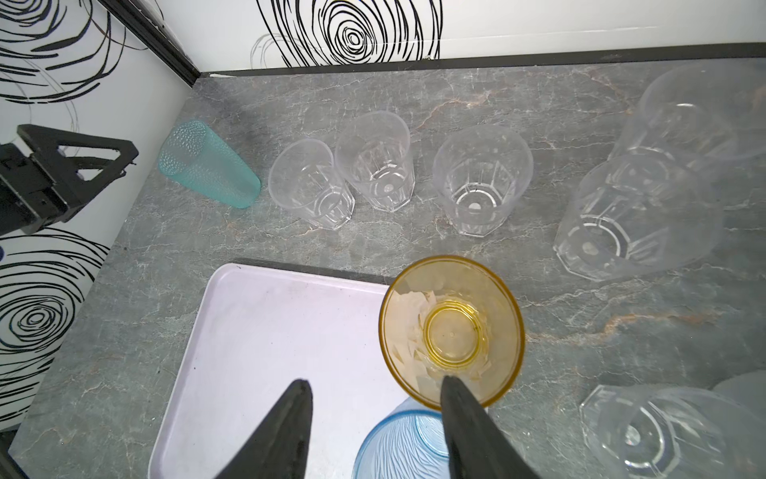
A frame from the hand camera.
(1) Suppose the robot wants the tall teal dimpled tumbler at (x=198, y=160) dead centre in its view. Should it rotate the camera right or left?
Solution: left
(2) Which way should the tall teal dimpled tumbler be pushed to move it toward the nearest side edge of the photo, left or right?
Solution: left
